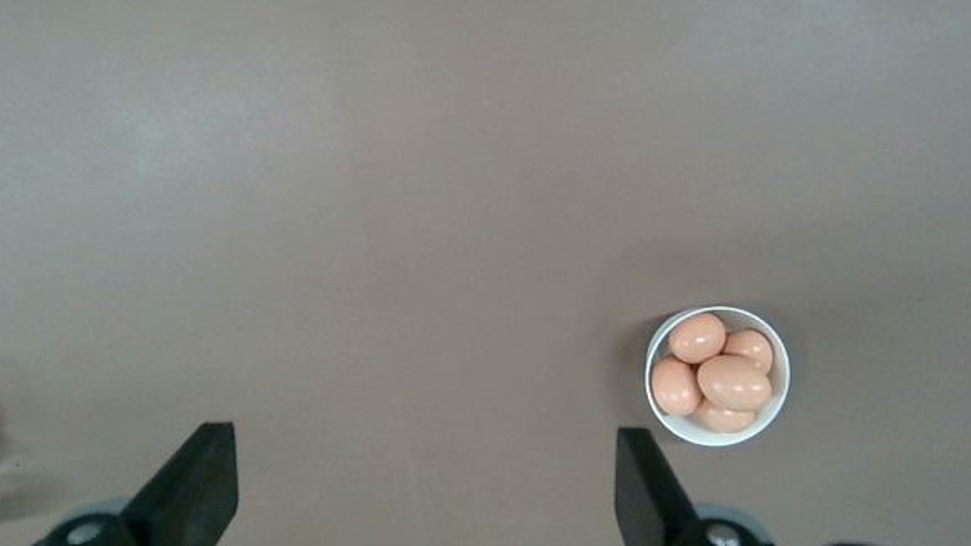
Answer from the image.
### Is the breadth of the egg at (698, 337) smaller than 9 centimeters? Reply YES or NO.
YES

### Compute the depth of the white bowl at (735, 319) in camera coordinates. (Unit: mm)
542 millimeters

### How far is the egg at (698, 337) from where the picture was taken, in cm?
52.3 centimeters

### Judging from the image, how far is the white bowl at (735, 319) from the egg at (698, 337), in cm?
4.4 centimeters

